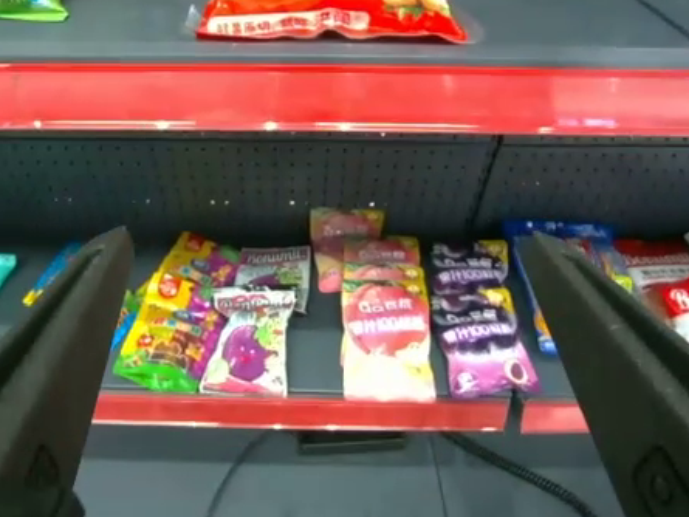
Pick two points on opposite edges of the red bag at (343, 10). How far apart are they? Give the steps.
Actual span: about 16.1 cm
Endpoints: (207, 7), (450, 13)
Apparent span = sqrt((450 - 207)^2 + (13 - 7)^2) = 243 px
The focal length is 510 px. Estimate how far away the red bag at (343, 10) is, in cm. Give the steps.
Depth = focal length * actual span / apparent span = 510 * 16.1 / 243 = 33.8 cm
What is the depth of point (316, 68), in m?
0.32
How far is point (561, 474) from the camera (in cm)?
95.2
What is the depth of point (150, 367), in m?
0.63
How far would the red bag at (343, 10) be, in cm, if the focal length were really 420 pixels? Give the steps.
Depth = focal length * actual span / apparent span = 420 * 16.1 / 243 = 27.8 cm
